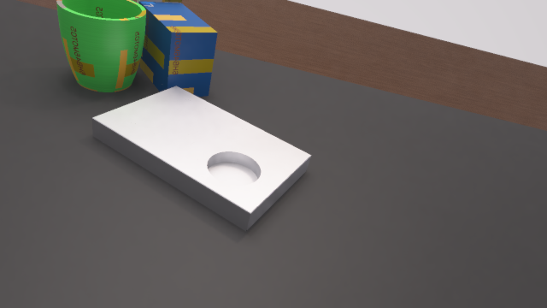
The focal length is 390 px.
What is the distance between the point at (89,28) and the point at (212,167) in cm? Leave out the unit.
16.8
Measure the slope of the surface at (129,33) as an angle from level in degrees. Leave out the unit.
88
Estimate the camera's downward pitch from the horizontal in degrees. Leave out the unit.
34
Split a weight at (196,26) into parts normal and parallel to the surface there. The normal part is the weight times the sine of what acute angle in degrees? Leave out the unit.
90
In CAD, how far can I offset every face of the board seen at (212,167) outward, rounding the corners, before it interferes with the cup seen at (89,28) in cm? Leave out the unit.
4.1
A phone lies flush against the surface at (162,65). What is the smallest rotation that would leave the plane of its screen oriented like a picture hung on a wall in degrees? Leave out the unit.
0
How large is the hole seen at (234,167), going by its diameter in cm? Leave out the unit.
4.4
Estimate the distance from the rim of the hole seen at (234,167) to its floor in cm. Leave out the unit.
1.1
